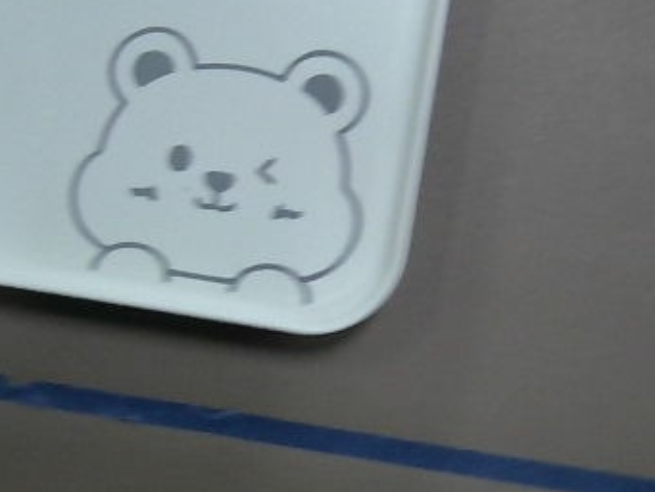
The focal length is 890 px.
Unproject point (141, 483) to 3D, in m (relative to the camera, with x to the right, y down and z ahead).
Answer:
(-0.072, 0.092, 0.338)

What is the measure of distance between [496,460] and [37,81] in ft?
0.771

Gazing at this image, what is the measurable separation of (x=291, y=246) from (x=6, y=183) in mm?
117

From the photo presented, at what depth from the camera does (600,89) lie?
0.357 metres

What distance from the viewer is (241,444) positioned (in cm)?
34.0

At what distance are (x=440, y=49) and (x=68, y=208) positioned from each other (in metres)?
0.161

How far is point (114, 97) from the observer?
0.357 m

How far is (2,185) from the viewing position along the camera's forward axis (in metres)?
0.352

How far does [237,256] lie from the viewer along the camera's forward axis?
34.8 centimetres

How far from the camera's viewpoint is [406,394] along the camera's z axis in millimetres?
342

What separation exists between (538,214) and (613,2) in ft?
0.294

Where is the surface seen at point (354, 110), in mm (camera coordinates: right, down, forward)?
(10, -53, 355)

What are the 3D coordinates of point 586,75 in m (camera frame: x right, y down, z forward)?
(0.102, -0.067, 0.358)

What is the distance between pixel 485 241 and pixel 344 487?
0.360 ft

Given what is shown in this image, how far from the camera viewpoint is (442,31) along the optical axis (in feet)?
1.183

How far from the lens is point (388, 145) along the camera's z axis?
13.91 inches

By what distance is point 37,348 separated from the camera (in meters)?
0.344

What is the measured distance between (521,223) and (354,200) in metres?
0.066
